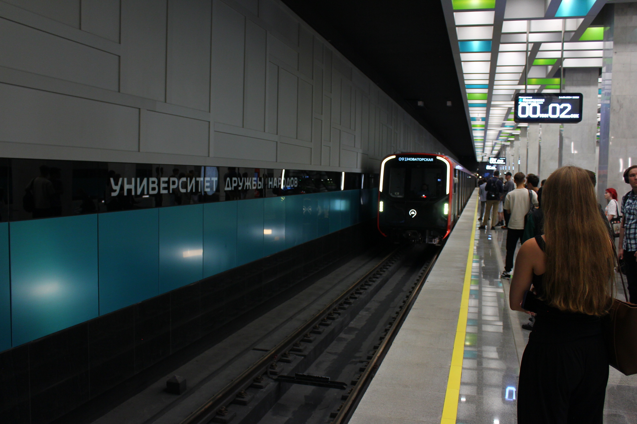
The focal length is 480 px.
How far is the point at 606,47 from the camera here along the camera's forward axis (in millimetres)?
10195

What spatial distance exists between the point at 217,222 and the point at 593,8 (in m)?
8.73

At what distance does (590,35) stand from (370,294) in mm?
9180

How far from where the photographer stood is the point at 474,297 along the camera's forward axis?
7.28 m

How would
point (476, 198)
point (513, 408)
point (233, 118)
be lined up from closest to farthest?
point (513, 408) → point (233, 118) → point (476, 198)

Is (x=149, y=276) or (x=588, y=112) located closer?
(x=149, y=276)

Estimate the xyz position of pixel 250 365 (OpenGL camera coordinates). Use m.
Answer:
(-0.80, -1.81, -5.71)

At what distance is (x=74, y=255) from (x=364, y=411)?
105 inches

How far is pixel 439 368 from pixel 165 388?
9.01 ft

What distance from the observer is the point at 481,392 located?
395 centimetres

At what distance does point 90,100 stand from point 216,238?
104 inches

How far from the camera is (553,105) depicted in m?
11.0

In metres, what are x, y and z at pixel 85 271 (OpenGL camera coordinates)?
(-2.01, -0.52, -4.18)

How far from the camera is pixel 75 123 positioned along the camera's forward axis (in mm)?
4078

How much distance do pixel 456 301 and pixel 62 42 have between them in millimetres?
5698

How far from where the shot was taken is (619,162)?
32.1 feet

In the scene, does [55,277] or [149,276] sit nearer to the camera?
[55,277]

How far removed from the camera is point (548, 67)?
16.8 m

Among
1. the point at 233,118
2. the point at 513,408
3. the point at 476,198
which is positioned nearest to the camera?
the point at 513,408

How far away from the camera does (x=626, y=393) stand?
3938 mm

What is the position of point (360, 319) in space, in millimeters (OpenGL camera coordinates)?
(692, -1794, -8078)

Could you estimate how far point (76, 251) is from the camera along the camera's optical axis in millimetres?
4082

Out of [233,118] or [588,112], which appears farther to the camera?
[588,112]
